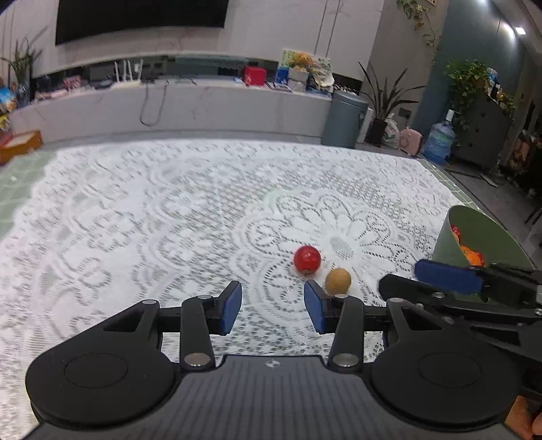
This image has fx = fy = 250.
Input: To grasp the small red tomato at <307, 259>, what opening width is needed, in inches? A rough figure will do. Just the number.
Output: 1
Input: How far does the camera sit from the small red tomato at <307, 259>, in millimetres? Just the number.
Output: 246
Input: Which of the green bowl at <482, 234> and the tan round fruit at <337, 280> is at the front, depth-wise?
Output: tan round fruit
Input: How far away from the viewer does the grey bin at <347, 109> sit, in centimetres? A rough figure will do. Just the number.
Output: 145
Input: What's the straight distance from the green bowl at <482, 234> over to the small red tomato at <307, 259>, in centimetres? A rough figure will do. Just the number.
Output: 30
